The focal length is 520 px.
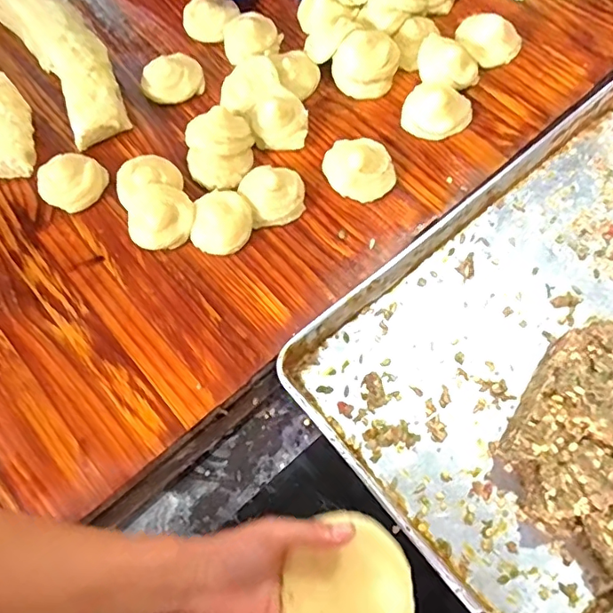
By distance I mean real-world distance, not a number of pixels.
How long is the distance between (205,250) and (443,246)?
0.293 meters

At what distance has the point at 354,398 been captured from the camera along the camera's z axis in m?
0.587

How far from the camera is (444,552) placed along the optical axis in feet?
1.724

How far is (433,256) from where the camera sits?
0.644m

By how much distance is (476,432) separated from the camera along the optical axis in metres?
0.571

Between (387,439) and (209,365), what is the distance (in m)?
0.212

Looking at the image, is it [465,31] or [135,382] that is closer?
[135,382]

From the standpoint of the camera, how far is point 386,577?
396 mm

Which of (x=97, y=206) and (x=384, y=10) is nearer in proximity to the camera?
(x=97, y=206)

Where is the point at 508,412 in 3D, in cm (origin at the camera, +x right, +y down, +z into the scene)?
(22.3, 11.7, 57.6)

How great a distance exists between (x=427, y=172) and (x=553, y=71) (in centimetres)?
23.9

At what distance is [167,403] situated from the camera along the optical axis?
1.865 feet

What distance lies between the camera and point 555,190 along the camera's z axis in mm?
674

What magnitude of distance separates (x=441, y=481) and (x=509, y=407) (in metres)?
0.113

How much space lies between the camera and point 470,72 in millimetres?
692

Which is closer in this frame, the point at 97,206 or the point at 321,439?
the point at 321,439

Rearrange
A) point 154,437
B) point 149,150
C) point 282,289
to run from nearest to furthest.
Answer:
1. point 154,437
2. point 282,289
3. point 149,150

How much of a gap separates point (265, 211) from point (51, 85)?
0.390 meters

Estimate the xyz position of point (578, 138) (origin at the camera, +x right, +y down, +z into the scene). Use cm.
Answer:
(36.2, -22.4, 69.3)

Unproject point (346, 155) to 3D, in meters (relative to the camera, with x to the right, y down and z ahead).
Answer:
(0.049, -0.185, 0.640)

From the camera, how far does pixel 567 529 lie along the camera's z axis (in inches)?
20.58

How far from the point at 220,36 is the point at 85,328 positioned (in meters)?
0.458

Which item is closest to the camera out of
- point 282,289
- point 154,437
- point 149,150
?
point 154,437
